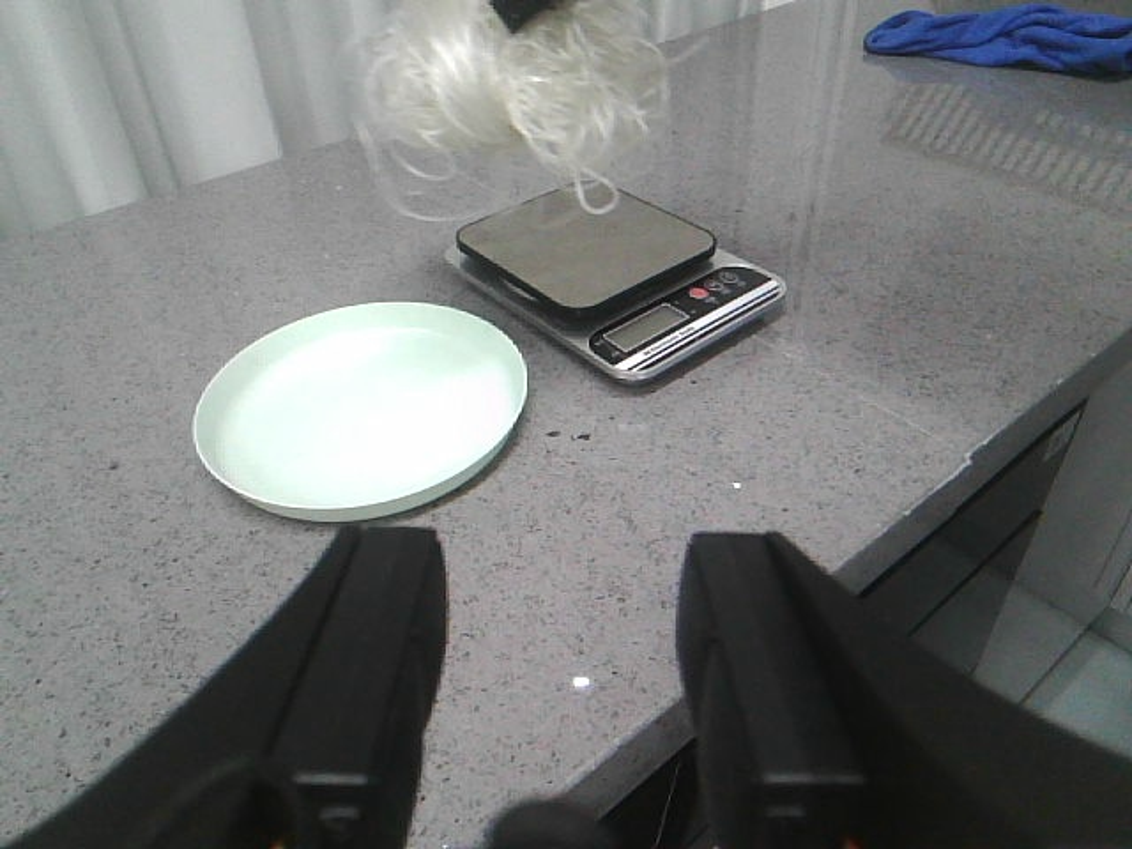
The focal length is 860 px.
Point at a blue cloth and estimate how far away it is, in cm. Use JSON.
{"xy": [1047, 36], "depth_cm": 88.6}
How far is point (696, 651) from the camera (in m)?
0.104
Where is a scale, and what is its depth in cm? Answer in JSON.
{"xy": [694, 308], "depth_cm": 54.1}
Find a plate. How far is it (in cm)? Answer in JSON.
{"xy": [367, 407], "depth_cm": 50.2}
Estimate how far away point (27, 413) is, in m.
0.521
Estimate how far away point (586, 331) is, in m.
0.523
